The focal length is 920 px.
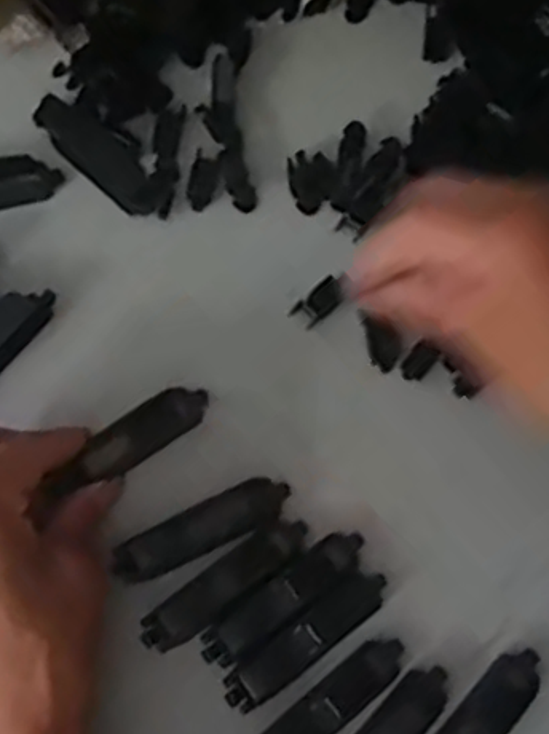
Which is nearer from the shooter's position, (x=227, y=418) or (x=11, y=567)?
(x=11, y=567)

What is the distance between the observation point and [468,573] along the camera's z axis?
38.4 centimetres

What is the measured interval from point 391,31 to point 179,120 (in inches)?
4.58

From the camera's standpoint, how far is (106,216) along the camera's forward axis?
0.426m

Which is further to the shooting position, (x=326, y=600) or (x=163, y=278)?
(x=163, y=278)

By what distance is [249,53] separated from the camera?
45.4cm

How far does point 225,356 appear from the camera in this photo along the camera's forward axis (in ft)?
1.331

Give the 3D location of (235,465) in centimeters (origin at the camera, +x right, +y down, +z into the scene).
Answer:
(-1.7, 4.1, 39.0)

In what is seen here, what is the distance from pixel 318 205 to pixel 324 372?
0.081 m

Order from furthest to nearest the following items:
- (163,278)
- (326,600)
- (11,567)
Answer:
(163,278) > (326,600) > (11,567)

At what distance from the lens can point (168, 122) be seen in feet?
1.438

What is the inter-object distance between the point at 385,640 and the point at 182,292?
6.80 inches

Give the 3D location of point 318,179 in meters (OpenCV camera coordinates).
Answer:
(0.020, -0.088, 0.430)

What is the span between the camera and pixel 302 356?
0.405 meters

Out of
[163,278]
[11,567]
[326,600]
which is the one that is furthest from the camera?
[163,278]

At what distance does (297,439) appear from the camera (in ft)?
1.299

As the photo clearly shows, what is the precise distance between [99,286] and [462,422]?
0.562ft

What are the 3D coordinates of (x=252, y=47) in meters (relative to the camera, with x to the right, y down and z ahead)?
(-0.011, -0.159, 0.455)

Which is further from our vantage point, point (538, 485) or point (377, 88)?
point (377, 88)

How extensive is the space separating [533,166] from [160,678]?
0.280 m

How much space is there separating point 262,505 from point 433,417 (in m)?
0.083

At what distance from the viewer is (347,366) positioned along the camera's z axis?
0.404m

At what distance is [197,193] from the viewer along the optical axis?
1.407 ft
